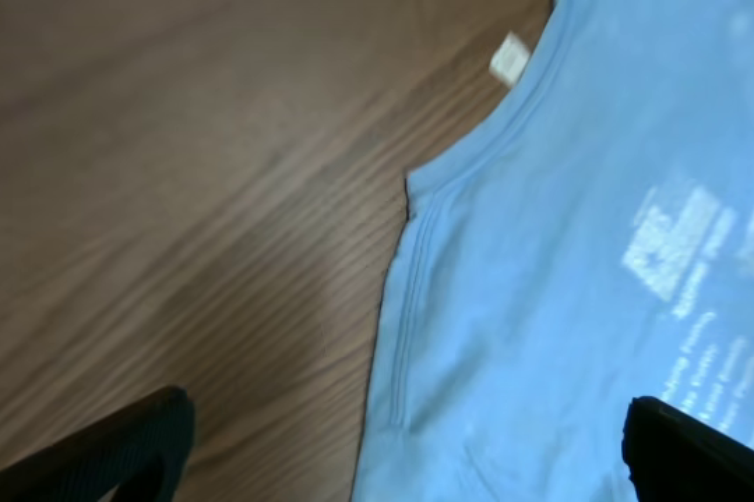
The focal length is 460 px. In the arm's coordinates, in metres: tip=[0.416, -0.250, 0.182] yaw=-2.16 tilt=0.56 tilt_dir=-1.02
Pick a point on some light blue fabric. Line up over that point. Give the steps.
Light blue fabric: pixel (626, 262)
Spot straight below the gripper: (333, 320)
Error right in the image ≈ 0.212 m
Error up in the image ≈ 0.038 m
Image right, in the arm's axes = (cos(yaw), sin(yaw)) = (cos(-2.16), sin(-2.16)) = (-0.556, -0.831)
Image up, in the arm's axes = (-sin(yaw), cos(yaw)) = (0.831, -0.556)
Move = error right × image right + error up × image up = 0.212 × (-0.556, -0.831) + 0.038 × (0.831, -0.556) = (-0.086, -0.197) m
New position = tip + move = (0.416, -0.250) + (-0.086, -0.197) = (0.330, -0.447) m
Length of the move = √((-0.086)² + (-0.197)²) = 0.215 m
Lined up already (within 0.02 m)? 0.215 ≥ 0.02, so no
